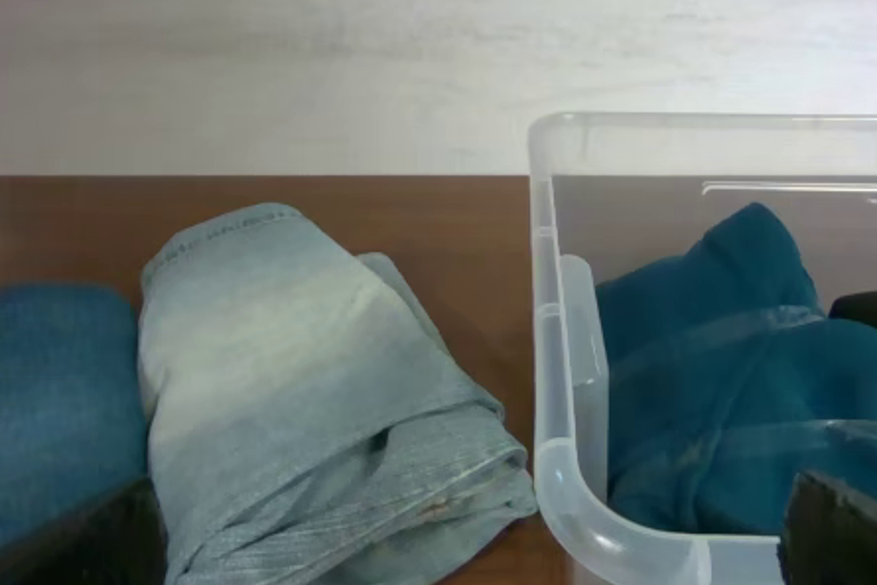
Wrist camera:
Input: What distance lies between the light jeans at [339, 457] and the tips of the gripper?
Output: 17.8cm.
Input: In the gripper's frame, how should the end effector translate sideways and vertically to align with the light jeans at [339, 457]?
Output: Left by 5.6cm and down by 10.7cm.
